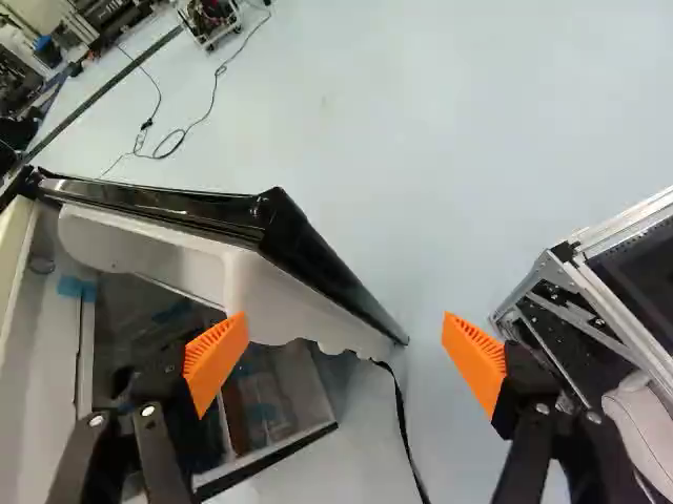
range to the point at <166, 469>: 8cm
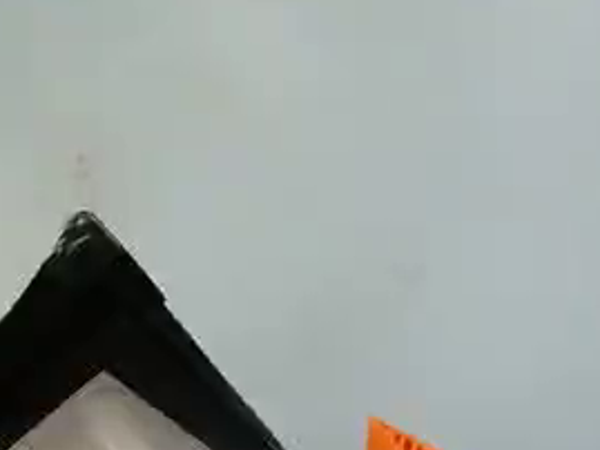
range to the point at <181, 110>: 151cm
